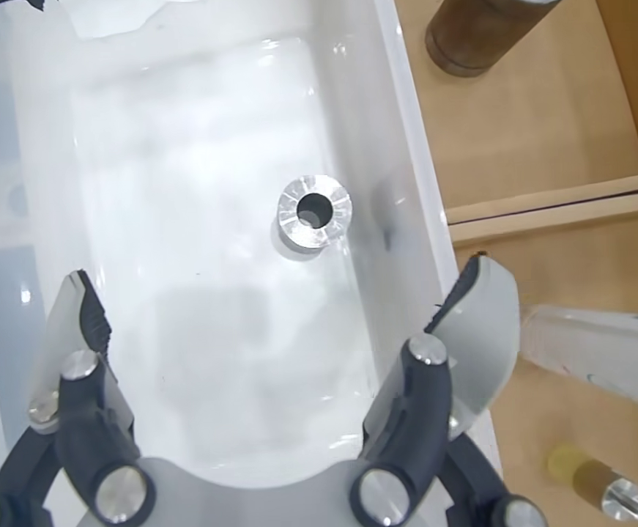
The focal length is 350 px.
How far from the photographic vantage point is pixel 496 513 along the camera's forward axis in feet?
0.23

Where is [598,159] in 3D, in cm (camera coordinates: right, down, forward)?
(18.8, -7.0, 24.9)

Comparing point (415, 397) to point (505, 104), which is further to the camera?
point (505, 104)

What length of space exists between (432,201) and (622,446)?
0.24 m

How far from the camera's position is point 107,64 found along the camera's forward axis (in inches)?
8.38

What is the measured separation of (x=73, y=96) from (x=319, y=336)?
234mm

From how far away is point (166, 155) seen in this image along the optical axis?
0.22 m

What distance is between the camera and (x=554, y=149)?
0.24m

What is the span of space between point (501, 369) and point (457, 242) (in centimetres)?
9.6

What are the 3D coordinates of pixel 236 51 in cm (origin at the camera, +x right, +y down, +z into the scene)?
(-5.7, -14.4, 22.6)

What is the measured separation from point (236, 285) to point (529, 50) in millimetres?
256

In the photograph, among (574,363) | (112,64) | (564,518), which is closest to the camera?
(574,363)

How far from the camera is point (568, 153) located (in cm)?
24.6

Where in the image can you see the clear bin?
(398, 100)

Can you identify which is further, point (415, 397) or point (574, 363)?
point (574, 363)

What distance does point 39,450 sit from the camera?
6.8 centimetres

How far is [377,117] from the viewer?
0.17 meters

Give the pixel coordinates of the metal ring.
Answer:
(312,220)

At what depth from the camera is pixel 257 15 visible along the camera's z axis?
0.685 feet
